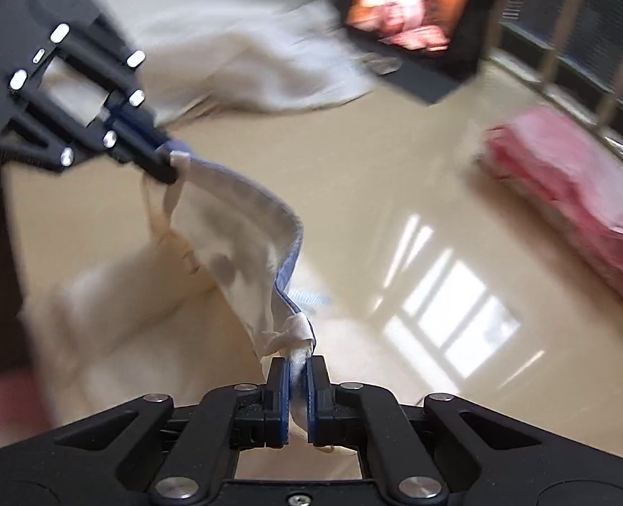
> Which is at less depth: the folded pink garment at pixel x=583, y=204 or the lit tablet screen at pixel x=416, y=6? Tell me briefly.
the folded pink garment
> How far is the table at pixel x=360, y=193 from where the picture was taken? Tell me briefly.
Roughly 0.421 m.
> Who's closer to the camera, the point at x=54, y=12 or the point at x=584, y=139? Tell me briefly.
Closer: the point at x=54, y=12
